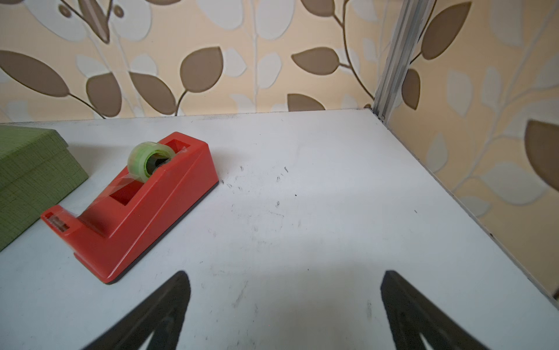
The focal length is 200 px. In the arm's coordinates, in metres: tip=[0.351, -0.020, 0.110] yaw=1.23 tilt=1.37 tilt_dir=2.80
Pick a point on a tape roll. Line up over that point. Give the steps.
Tape roll: at (150, 155)
Where the gripper would land: (280, 341)
Error right in the image ≈ -0.142 m
Error up in the image ≈ 0.131 m
Image right, in the arm's axes = (cos(yaw), sin(yaw)) = (cos(1.23), sin(1.23)) = (0.334, 0.942)
Image up, in the arm's axes = (-sin(yaw), cos(yaw)) = (-0.942, 0.334)
Move = error right × image right + error up × image up = -0.142 × (0.334, 0.942) + 0.131 × (-0.942, 0.334) = (-0.171, -0.090) m
Goal = tip + move = (0.351, -0.020) + (-0.171, -0.090) = (0.180, -0.110) m
Distance to move = √((-0.171)² + (-0.090)²) = 0.193 m
Lined up to begin with (within 0.02 m)? 0.193 ≥ 0.02, so no
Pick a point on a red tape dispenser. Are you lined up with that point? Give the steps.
Red tape dispenser: at (140, 206)
Where the gripper would land: (280, 341)
Error right in the image ≈ -0.138 m
Error up in the image ≈ 0.086 m
Image right, in the arm's axes = (cos(yaw), sin(yaw)) = (cos(1.23), sin(1.23)) = (0.334, 0.942)
Image up, in the arm's axes = (-sin(yaw), cos(yaw)) = (-0.942, 0.334)
Move = error right × image right + error up × image up = -0.138 × (0.334, 0.942) + 0.086 × (-0.942, 0.334) = (-0.127, -0.101) m
Goal = tip + move = (0.351, -0.020) + (-0.127, -0.101) = (0.224, -0.121) m
Distance to move = √((-0.127)² + (-0.101)²) = 0.162 m
Lined up (within 0.02 m)? 0.162 ≥ 0.02, so no
